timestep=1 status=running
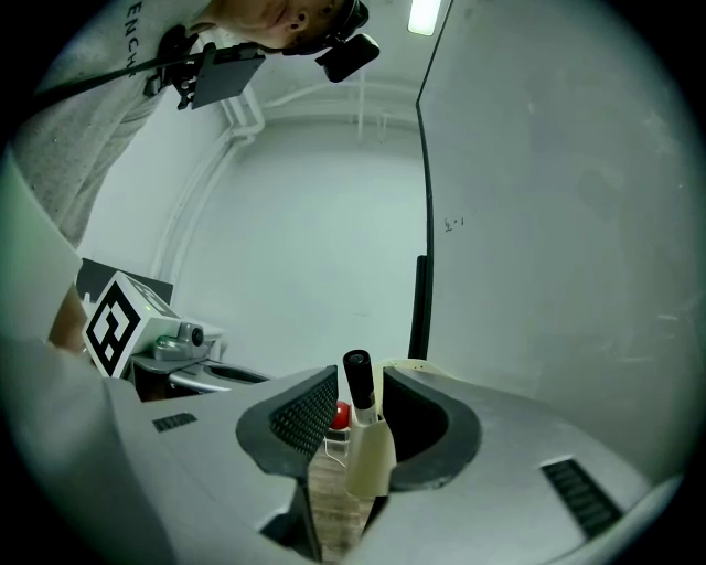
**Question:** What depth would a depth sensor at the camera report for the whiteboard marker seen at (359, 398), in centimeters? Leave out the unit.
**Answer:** 10

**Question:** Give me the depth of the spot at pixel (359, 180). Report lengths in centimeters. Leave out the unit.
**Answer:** 168

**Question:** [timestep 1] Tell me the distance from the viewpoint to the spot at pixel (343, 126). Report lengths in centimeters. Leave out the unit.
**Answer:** 188

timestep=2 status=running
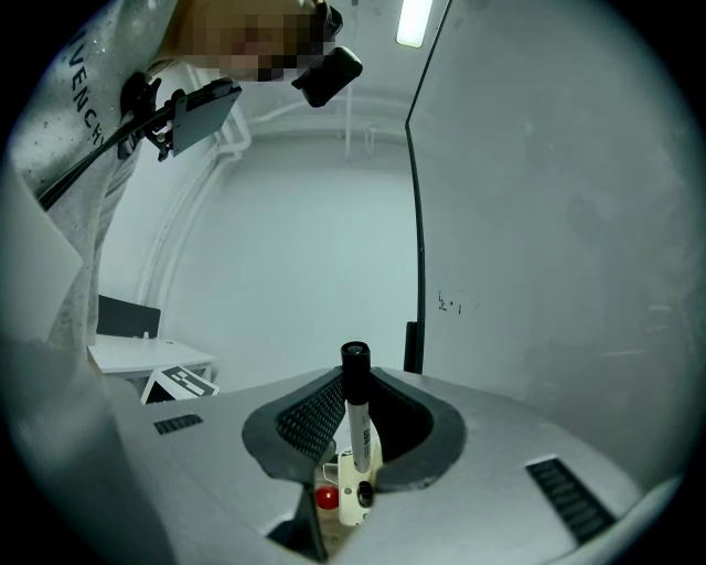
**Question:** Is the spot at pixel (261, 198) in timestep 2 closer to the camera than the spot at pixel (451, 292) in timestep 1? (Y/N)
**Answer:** N.

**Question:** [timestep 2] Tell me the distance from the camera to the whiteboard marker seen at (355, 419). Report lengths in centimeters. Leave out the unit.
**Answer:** 10

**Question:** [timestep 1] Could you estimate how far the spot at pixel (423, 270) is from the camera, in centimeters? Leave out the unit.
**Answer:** 27

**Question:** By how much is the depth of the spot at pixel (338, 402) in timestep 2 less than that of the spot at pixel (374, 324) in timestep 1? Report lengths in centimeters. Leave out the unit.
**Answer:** 130

